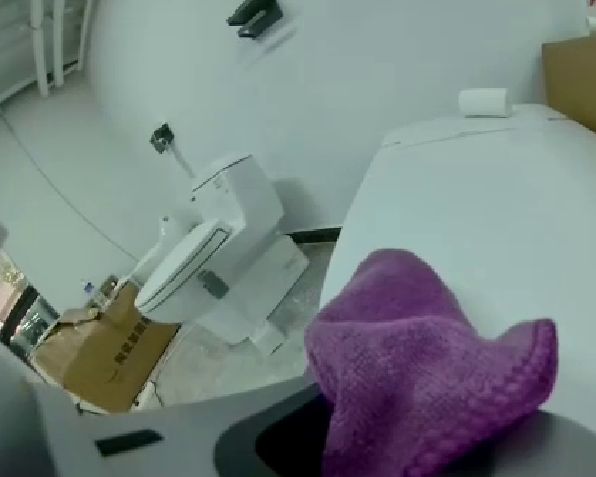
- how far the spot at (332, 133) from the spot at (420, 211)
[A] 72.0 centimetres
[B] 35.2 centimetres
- [A]
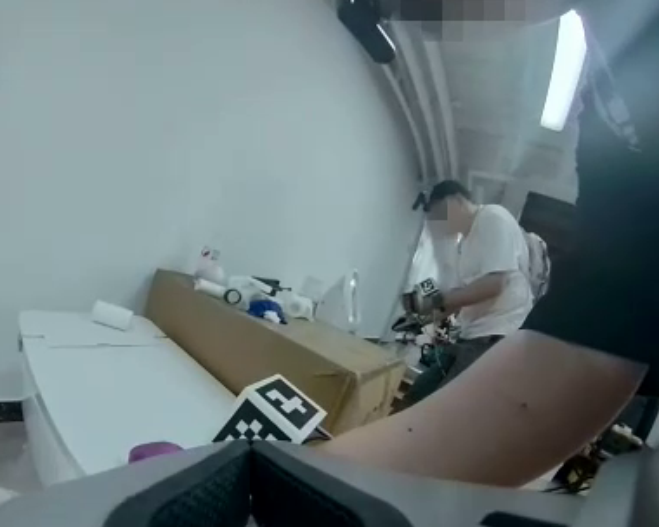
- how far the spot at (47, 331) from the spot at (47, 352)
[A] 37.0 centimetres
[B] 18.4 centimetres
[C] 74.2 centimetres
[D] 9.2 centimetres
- [D]
